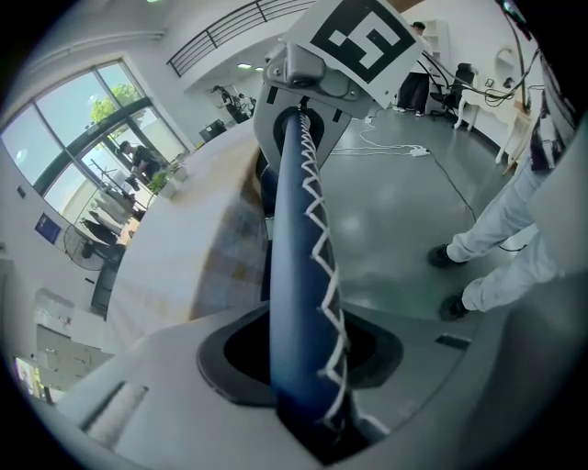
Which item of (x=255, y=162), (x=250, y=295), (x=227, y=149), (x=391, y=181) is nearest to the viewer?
(x=250, y=295)

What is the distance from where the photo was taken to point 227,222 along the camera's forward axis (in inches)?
8.19

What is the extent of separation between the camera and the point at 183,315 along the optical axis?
0.432 ft

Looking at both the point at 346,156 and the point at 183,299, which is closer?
the point at 183,299

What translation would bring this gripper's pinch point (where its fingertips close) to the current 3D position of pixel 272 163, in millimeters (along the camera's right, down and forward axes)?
(-33, -136, 39)

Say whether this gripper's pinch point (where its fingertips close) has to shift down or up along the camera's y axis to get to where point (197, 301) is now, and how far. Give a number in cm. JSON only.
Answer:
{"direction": "down", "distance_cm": 3.0}

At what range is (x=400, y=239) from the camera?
805 mm

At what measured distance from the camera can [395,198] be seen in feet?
3.141

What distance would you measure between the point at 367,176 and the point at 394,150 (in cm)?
61.3

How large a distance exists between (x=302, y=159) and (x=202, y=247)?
0.184 m

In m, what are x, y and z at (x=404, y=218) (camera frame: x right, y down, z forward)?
(0.809, -0.124, 0.856)

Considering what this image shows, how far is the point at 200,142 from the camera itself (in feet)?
10.662

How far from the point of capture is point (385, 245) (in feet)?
2.711

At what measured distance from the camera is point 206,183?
0.318 meters

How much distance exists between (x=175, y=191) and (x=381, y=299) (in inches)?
43.67

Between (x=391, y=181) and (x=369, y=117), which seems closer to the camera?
(x=391, y=181)

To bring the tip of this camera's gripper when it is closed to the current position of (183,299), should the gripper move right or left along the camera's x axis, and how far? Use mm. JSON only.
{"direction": "left", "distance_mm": 155}

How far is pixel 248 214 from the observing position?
0.259 m

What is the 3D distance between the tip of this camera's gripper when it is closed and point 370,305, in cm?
79.8

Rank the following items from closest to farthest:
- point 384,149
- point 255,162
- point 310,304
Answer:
point 310,304, point 255,162, point 384,149

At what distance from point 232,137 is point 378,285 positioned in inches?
43.86

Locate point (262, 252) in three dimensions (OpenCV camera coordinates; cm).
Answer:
(-7.2, 4.0, 30.2)

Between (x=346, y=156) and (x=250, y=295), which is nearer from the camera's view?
(x=250, y=295)

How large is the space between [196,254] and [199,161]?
0.588 meters

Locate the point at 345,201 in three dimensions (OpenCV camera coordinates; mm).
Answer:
(435, -283, 1114)

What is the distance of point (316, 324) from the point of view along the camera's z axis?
2.23 inches

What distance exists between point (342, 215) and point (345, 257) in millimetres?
354
